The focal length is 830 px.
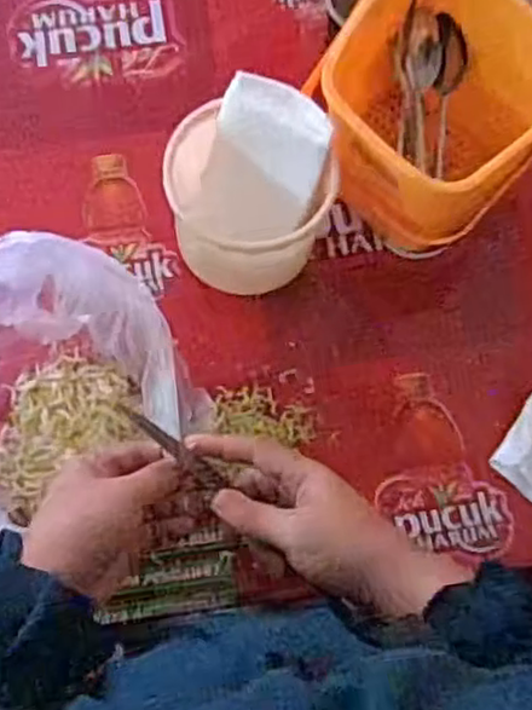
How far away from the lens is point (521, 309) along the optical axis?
703 mm

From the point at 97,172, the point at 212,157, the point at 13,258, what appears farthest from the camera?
the point at 97,172

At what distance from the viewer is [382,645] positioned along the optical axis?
42.2 cm

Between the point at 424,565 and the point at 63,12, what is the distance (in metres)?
0.591

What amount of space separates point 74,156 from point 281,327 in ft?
0.784

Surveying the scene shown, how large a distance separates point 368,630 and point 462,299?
35.3 centimetres

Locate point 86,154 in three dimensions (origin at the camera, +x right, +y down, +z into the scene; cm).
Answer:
(-15.9, -17.7, 71.3)

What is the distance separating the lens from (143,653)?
16.40 inches

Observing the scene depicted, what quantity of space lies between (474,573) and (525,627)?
4.7 centimetres

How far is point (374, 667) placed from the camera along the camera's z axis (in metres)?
0.410

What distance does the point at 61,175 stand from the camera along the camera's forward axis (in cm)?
70.5

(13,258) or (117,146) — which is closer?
(13,258)

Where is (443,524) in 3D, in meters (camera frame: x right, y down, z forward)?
(0.130, 0.126, 0.630)

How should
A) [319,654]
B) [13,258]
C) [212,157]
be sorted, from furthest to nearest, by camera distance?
[212,157]
[13,258]
[319,654]

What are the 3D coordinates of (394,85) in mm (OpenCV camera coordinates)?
(99, -211, 649)

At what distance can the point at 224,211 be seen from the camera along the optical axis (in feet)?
2.102

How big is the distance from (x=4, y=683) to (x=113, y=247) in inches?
15.29

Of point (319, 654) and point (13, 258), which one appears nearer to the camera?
point (319, 654)

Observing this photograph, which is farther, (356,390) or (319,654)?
(356,390)

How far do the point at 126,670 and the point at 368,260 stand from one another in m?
0.412

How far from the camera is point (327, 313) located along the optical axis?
68.4cm

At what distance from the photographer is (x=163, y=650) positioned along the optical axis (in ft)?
1.377

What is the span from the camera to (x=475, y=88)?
66.7cm
